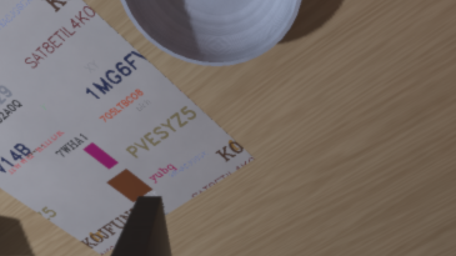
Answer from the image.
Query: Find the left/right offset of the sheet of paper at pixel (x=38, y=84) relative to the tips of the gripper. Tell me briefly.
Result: 20.8 cm left, approximately.
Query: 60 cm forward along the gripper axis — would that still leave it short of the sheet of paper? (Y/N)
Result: N.
